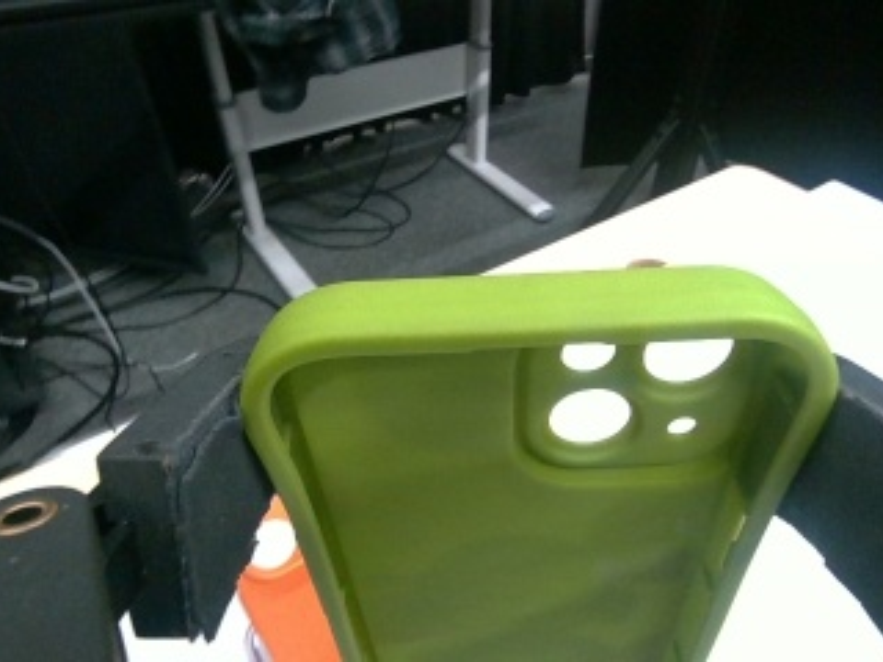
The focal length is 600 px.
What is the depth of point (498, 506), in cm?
9.4
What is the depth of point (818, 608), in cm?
29.4
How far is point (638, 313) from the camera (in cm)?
6.9
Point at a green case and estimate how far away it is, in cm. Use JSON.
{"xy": [520, 536], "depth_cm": 9.8}
